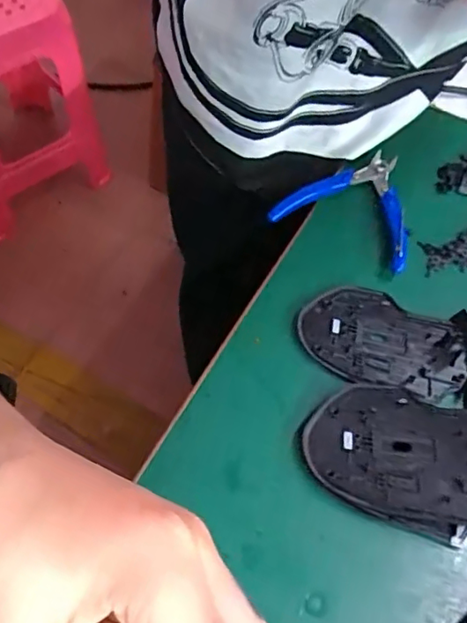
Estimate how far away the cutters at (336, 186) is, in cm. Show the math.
Edge pixels: (268, 214), (403, 214)
Physical span ≈ 11.0 cm
Span in pixels = 403 - 268 = 135 px
Focal length ≈ 560 px
Distance = focal length × physical span / span in pixels = 560 × 11.0 / 135 = 45.6 cm
